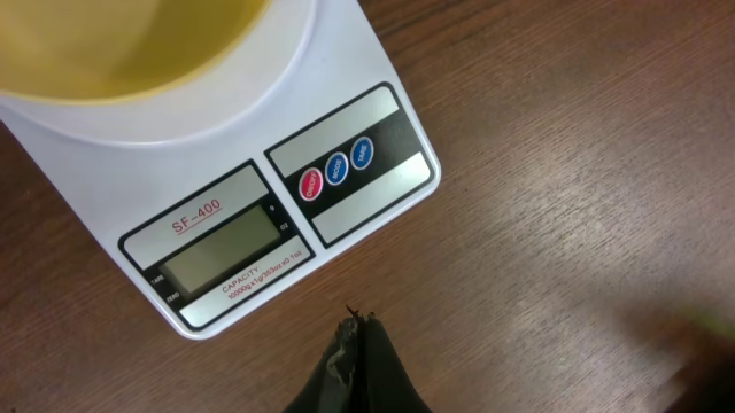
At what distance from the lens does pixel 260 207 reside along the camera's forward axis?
0.173m

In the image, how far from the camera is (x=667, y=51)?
9.39 inches

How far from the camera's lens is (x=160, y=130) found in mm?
146

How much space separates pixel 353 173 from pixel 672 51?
0.752 ft

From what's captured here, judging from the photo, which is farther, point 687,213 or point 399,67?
point 687,213

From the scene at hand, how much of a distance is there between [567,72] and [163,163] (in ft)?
0.746

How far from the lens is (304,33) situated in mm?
158

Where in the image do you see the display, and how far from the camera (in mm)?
(224,248), 172 mm

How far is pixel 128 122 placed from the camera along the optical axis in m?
0.142

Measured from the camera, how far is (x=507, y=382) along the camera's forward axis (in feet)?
0.774

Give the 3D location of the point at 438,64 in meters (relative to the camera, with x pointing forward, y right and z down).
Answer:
(0.205, 0.039, -0.079)

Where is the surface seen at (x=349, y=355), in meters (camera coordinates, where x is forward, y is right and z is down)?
(0.072, -0.004, 0.029)

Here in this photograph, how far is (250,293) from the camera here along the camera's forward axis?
17.9 cm

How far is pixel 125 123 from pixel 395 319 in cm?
16.3

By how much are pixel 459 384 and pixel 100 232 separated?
8.25 inches

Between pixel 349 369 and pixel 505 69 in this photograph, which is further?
pixel 505 69

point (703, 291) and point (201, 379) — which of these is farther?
point (703, 291)

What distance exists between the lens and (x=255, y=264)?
0.583 feet
